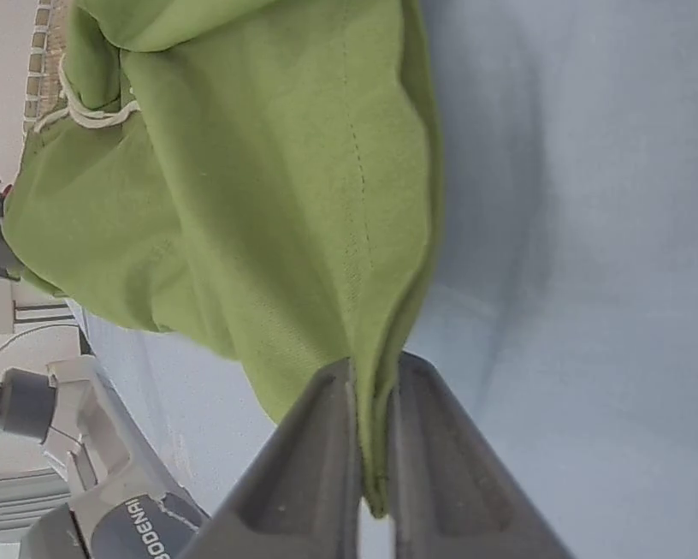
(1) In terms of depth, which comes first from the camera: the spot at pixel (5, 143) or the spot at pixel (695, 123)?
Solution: The spot at pixel (695, 123).
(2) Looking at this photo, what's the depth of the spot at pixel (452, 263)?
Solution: ~0.104 m.
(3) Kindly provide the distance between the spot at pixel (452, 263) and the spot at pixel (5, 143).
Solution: ~3.410 m.
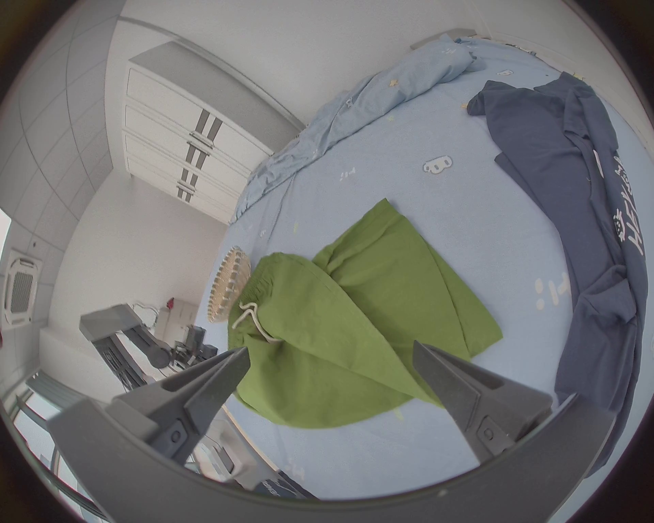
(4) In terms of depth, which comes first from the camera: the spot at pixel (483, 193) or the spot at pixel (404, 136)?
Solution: The spot at pixel (483, 193).
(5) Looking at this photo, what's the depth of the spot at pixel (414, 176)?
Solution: ~0.276 m.
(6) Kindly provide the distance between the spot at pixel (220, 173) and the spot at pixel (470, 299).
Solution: ~1.949 m.
